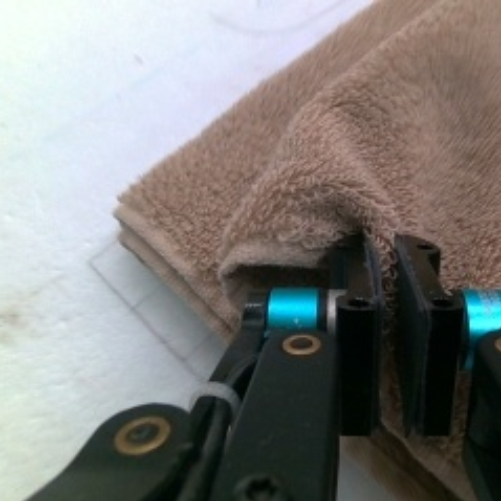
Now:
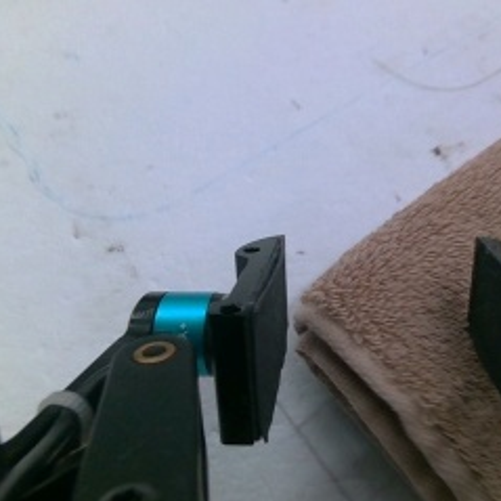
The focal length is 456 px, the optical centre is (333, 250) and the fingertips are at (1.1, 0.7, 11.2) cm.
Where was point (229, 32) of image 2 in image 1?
[76, 3]
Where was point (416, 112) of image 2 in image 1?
[246, 54]
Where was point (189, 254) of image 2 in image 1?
[40, 190]
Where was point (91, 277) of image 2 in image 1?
out of view
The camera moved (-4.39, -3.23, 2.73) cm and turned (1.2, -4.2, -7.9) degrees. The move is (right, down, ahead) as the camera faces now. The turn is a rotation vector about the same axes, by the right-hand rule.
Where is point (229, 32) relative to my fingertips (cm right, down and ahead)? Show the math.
Same point in image 1: (76, 3)
Lens distortion: small
Corrected for the turn = (76, 3) rotated by (-1.2, 4.2, 7.9) degrees = (154, -6)
Disparity in x = 154 - 229 = -75 px
Pixels from centre = 154 - 333 = -179 px
Depth = (focal length * move right - pixels from centre * move ahead) / disparity = (456 * (-4.39) - (-179) * 2.73) / (-75) = (-2001.84 - (-488.67)) / (-75) = -1513.17 / (-75) = 20.2 cm
Right of the camera = (x - centre x) * depth / focal length = (229 - 333) * 20.2 / 456 = -4.6 cm
Down from the camera = (y - centre y) * depth / focal length = (32 - 250) * 20.2 / 456 = -9.7 cm
From the fingertips = (right, down, depth) - fingertips = (-4.6, -9.7, 20.2) - (1.1, 0.7, 11.2) = (-5.7, -10.4, 9.0) cm
If I closed now, would that point be between the fingertips? no
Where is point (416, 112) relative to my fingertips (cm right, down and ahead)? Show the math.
Same point in image 1: (246, 54)
Lens distortion: small
Corrected for the turn = (246, 54) rotated by (-1.2, 4.2, 7.9) degrees = (307, 59)
Disparity in x = 307 - 416 = -109 px
Pixels from centre = 307 - 333 = -26 px
Depth = (focal length * move right - pixels from centre * move ahead) / disparity = (456 * (-4.39) - (-26) * 2.73) / (-109) = (-2001.84 - (-70.98)) / (-109) = -1930.86 / (-109) = 17.7 cm
Right of the camera = (x - centre x) * depth / focal length = (416 - 333) * 17.7 / 456 = 3.2 cm
Down from the camera = (y - centre y) * depth / focal length = (112 - 250) * 17.7 / 456 = -5.4 cm
From the fingertips = (right, down, depth) - fingertips = (3.2, -5.4, 17.7) - (1.1, 0.7, 11.2) = (2.1, -6.1, 6.5) cm
If I closed now, would that point be between the fingertips? no
